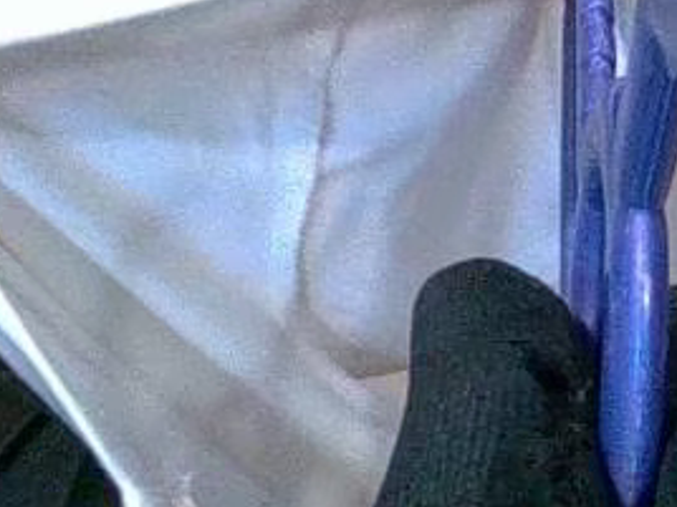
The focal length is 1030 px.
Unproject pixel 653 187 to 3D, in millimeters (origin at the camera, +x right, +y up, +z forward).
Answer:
(24, 5, 76)

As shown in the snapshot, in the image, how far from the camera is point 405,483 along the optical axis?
0.215 ft

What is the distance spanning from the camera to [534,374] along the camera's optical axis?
7.0 cm

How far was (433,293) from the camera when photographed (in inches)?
3.38

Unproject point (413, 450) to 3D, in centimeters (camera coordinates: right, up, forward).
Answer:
(0.5, -1.3, 6.7)

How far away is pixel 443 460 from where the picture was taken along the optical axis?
0.066 metres

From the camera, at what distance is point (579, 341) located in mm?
75

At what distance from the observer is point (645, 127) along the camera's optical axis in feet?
0.233

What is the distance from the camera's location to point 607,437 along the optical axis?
2.71 inches

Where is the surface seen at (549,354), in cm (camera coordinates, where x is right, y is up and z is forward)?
(1.5, -0.7, 7.2)

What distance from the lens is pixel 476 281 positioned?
0.081m

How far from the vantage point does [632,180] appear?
76mm
